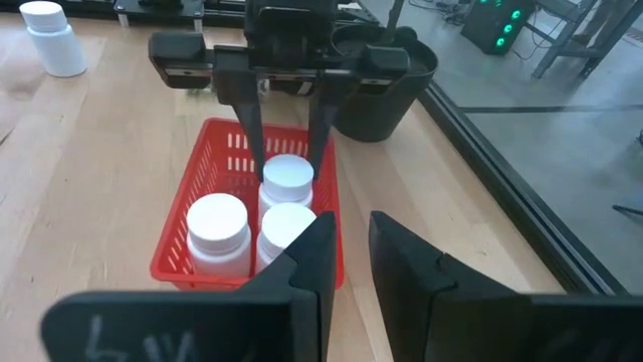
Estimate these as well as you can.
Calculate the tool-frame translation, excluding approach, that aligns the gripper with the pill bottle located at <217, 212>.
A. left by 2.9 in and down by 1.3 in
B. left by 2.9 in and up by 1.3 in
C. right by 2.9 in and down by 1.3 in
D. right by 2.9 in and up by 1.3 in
A
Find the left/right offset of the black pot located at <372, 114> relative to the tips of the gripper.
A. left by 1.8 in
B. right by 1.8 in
B
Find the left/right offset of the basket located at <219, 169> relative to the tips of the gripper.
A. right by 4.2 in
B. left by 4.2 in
B
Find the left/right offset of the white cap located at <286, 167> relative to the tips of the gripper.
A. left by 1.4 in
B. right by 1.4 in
A
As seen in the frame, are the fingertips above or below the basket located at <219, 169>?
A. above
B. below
B
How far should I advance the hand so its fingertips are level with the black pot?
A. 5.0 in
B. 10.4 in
B
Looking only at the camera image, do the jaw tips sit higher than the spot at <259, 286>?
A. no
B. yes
B
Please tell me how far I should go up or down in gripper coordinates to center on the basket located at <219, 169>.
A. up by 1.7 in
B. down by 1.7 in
B
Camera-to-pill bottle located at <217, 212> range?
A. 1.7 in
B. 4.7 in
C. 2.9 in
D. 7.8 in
D
